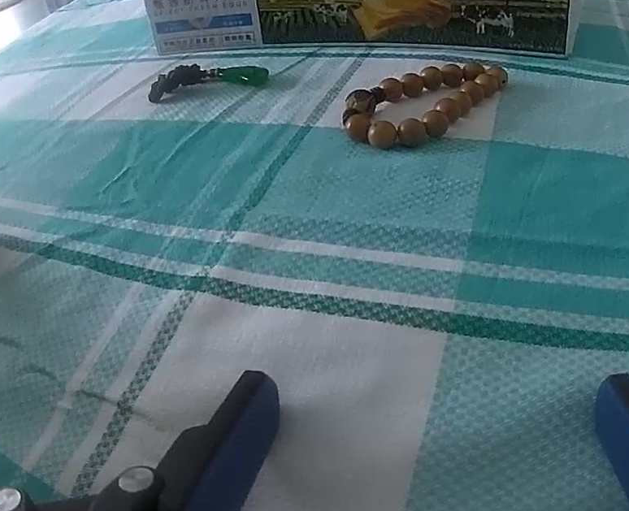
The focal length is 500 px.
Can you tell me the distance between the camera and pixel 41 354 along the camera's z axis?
0.475 feet

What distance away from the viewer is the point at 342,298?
0.469 feet

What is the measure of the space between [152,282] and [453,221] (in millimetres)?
101

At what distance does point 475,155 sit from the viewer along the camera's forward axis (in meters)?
0.182

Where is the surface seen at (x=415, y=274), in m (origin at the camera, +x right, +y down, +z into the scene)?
(0.030, 0.006, 0.144)

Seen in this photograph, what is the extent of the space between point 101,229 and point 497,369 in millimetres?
153

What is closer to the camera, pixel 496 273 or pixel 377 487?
pixel 377 487

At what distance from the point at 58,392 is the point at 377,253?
0.109 metres

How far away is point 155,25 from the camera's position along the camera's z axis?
0.986 feet

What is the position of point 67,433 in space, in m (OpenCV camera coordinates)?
(-0.073, 0.049, 0.123)

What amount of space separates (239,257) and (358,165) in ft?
0.194

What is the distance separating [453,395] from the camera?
11.5cm

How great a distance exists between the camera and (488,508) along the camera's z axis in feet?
0.305

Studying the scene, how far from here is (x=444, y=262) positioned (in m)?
0.146

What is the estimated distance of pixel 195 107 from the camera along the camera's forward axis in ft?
0.803

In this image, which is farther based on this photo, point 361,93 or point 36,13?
point 36,13

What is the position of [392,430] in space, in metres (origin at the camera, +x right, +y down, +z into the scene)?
(0.017, 0.041, 0.111)

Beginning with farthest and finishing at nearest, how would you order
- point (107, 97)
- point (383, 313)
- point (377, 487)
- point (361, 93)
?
1. point (107, 97)
2. point (361, 93)
3. point (383, 313)
4. point (377, 487)

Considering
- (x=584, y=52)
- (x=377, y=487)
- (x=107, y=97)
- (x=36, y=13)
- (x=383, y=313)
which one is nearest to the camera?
(x=377, y=487)

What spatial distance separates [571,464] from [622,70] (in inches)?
8.96

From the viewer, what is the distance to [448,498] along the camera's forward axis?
9.7 cm

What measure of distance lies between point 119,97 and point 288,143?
13.7 cm

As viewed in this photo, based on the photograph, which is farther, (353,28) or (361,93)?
(353,28)
